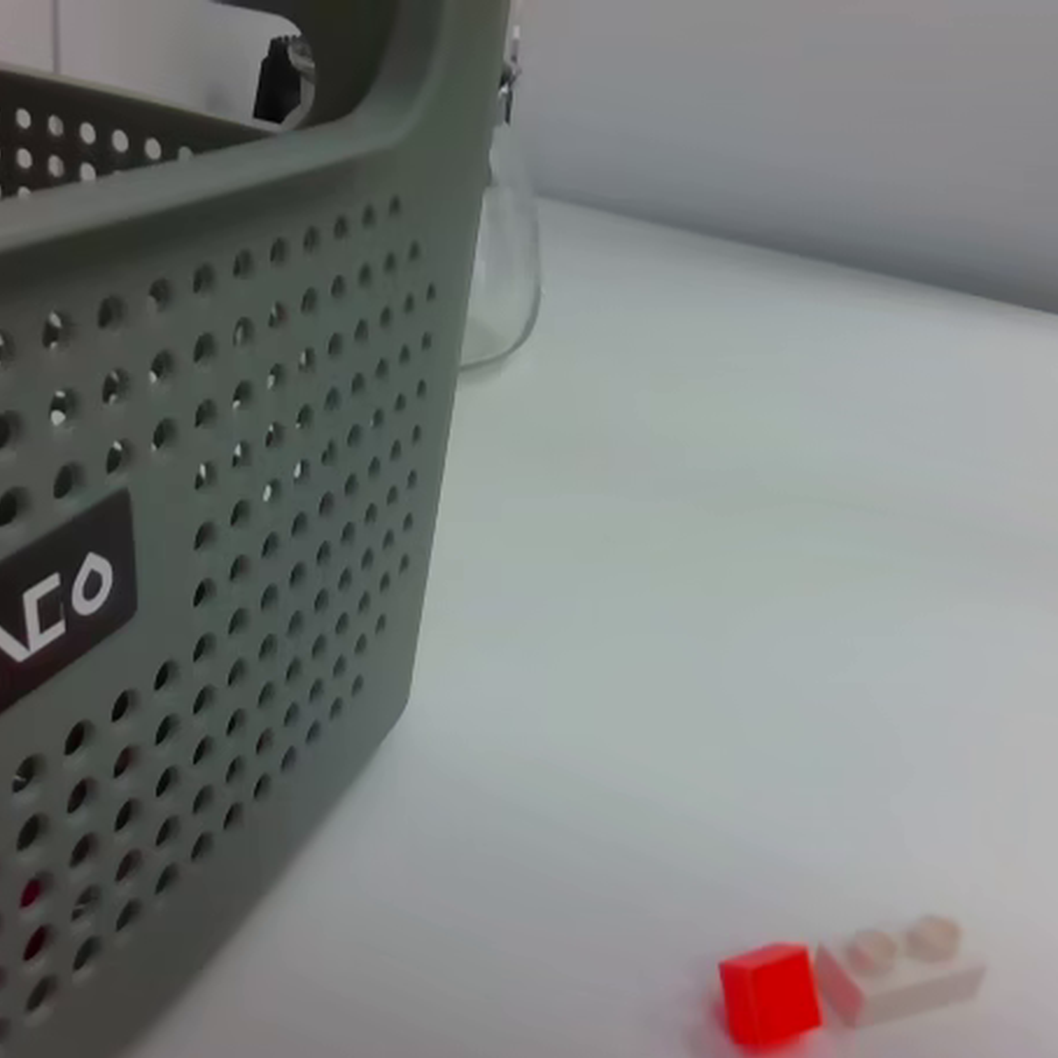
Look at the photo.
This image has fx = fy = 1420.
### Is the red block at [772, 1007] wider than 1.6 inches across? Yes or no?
no

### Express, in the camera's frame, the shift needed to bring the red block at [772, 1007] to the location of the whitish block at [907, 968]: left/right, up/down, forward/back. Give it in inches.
right 1.2, up 0.1, forward 0.6

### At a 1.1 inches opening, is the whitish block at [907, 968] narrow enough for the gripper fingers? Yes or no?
yes

